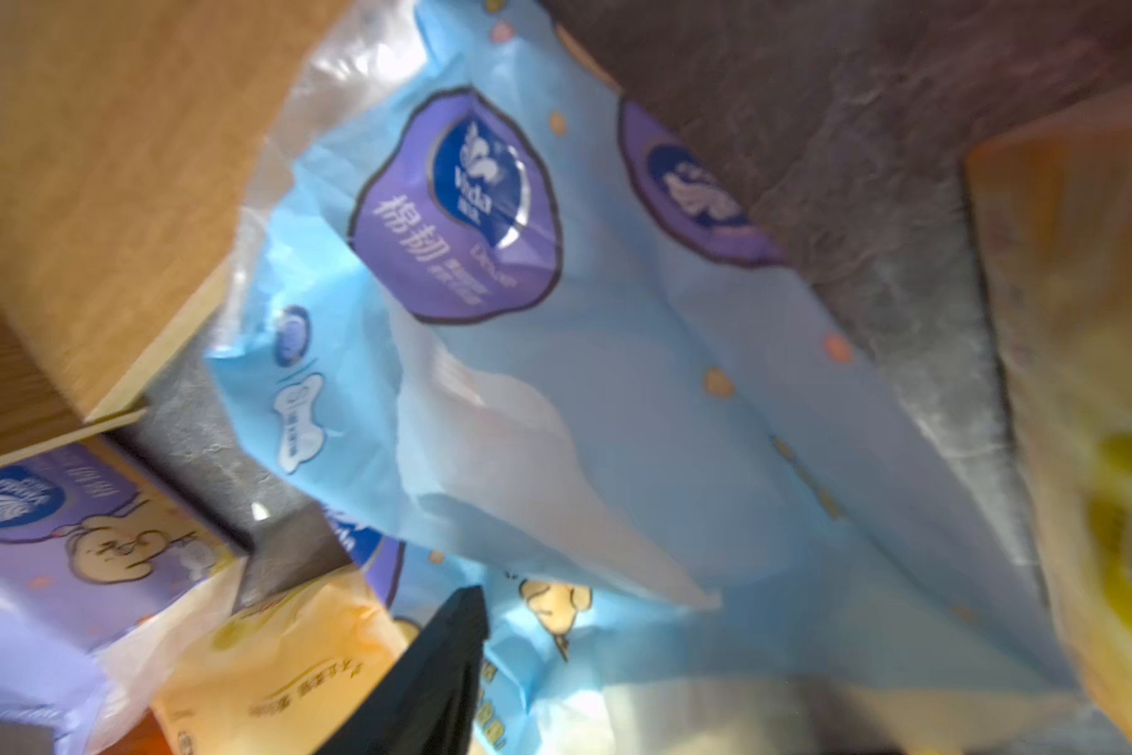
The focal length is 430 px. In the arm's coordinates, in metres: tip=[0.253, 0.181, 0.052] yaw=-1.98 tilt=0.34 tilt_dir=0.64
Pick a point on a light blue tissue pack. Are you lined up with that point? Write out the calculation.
Light blue tissue pack: pixel (519, 314)
Spot straight below the gripper: (601, 614)
Gap right in the image: about -0.015 m
Gap up in the image: about 0.063 m
Image right, in the arm's axes = (cos(yaw), sin(yaw)) = (cos(-1.98), sin(-1.98)) = (-0.398, -0.917)
Image up, in the arm's axes = (-sin(yaw), cos(yaw)) = (0.917, -0.398)
Move = gap right * image right + gap up * image up = -0.015 * (-0.398, -0.917) + 0.063 * (0.917, -0.398) = (0.064, -0.011) m
New position = tip + move = (0.253, 0.181) + (0.064, -0.011) = (0.317, 0.170) m
Distance to move = sqrt(0.064^2 + (-0.011)^2) = 0.065 m
Lined up (within 0.02 m)? 0.065 >= 0.02, so no
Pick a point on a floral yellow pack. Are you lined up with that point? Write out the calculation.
Floral yellow pack: pixel (1092, 187)
Spot straight below the gripper: (601, 614)
Gap right in the image: about 0.071 m
Gap up in the image: about 0.083 m
Image right, in the arm's axes = (cos(yaw), sin(yaw)) = (cos(-1.98), sin(-1.98)) = (-0.398, -0.917)
Image up, in the arm's axes = (-sin(yaw), cos(yaw)) = (0.917, -0.398)
Move = gap right * image right + gap up * image up = 0.071 * (-0.398, -0.917) + 0.083 * (0.917, -0.398) = (0.048, -0.098) m
New position = tip + move = (0.253, 0.181) + (0.048, -0.098) = (0.301, 0.083) m
Distance to move = sqrt(0.048^2 + (-0.098)^2) = 0.109 m
Lined up (within 0.02 m)? 0.109 >= 0.02, so no
